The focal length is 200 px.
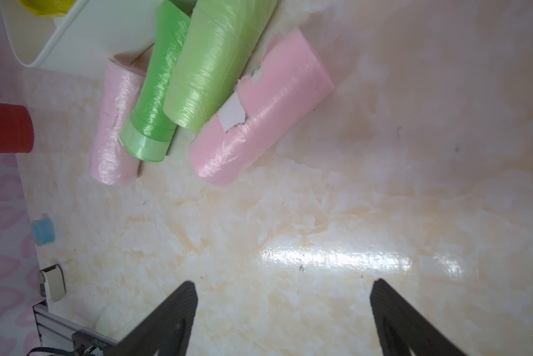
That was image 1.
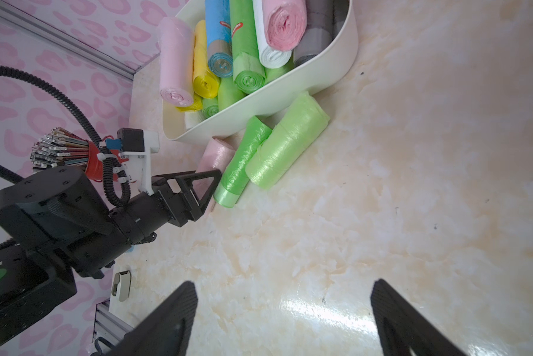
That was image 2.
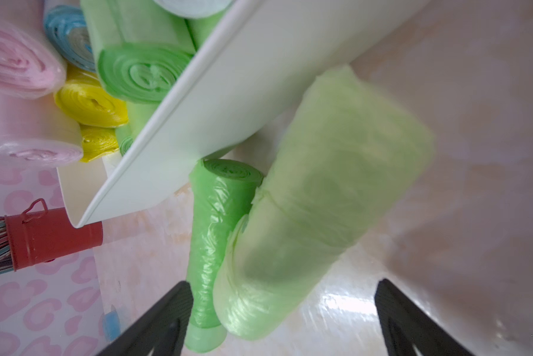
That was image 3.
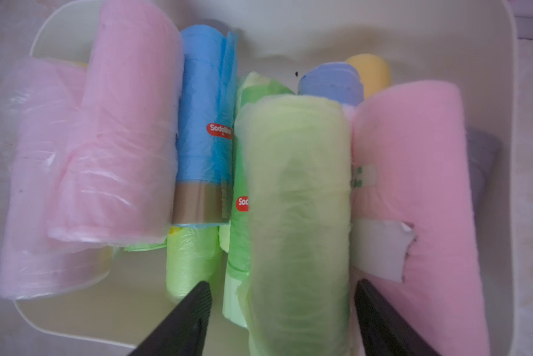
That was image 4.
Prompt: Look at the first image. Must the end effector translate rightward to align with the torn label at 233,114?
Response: no

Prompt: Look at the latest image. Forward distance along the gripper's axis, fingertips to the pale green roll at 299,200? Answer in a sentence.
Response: Along the gripper's pointing direction, the pale green roll at 299,200 lies ahead of the fingertips by 0.006 meters.

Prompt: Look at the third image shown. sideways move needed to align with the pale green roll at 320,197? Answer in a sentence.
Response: With respect to the gripper tips, the lateral displacement of the pale green roll at 320,197 is 0.015 meters to the right.

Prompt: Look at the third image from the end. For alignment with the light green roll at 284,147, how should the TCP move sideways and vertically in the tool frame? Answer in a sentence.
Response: Pointing the fingers straight at the light green roll at 284,147 calls for a shift of 0.004 meters to the right and 0.001 meters up.

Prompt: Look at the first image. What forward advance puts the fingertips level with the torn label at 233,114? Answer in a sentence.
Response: Counting only the direction the gripper points, the torn label at 233,114 is ahead of the jaw tips by 0.094 meters.

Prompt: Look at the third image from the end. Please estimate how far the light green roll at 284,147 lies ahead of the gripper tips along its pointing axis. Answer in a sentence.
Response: For the fingertips to be even with the light green roll at 284,147, the arm must advance 0.199 meters.

